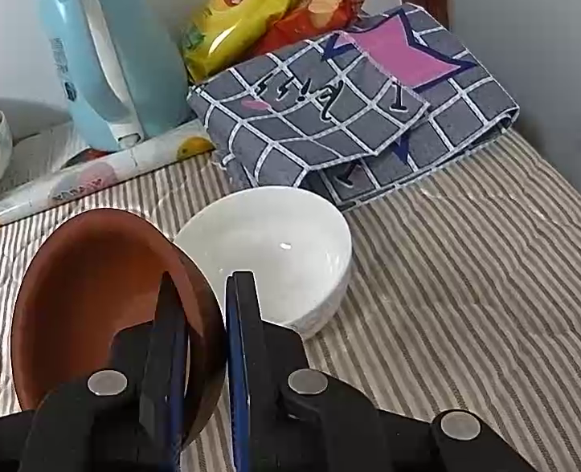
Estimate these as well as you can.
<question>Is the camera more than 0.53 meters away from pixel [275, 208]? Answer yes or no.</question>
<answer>no</answer>
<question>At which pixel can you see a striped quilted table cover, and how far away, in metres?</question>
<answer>[518, 335], 0.307 meters</answer>
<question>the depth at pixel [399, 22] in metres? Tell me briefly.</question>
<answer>0.472 meters or so.</answer>
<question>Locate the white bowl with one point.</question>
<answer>[269, 257]</answer>
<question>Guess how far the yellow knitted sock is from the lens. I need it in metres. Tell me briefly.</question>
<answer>I can't see the yellow knitted sock here.</answer>
